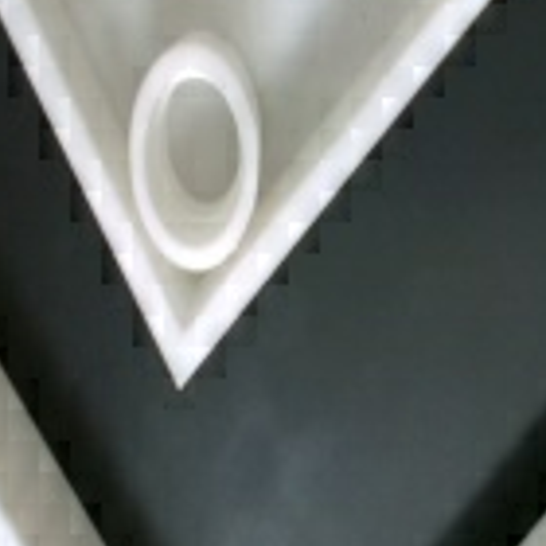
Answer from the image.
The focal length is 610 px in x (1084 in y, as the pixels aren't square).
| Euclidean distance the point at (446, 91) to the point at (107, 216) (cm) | 10.0 |
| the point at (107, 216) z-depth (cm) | 16.0 |
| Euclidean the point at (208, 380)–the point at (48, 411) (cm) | 5.1 |
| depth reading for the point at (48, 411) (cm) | 19.6 |
